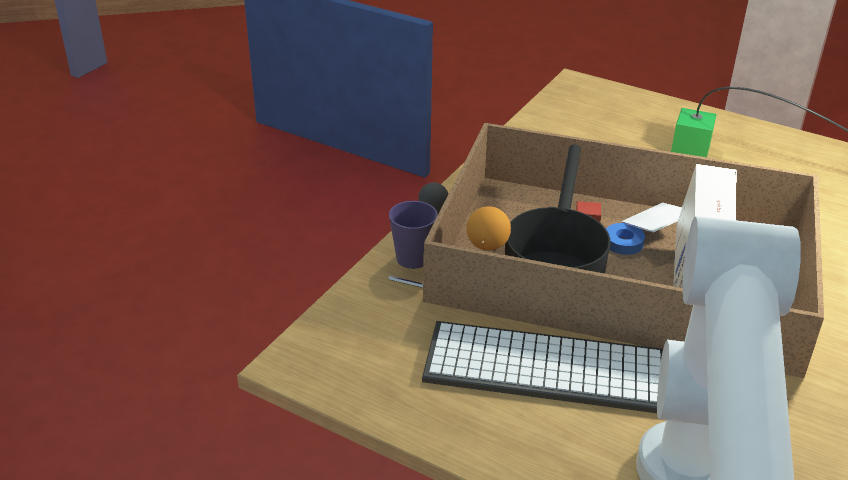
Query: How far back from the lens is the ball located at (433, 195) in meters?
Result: roughly 1.80 m
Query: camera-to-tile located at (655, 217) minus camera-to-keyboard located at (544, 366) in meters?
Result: roughly 0.27 m
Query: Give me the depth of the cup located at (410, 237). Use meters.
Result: roughly 1.65 m
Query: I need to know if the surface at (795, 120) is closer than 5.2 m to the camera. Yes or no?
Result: yes
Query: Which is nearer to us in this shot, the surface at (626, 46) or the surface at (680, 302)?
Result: the surface at (680, 302)
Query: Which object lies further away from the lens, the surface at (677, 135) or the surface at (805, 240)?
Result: the surface at (677, 135)
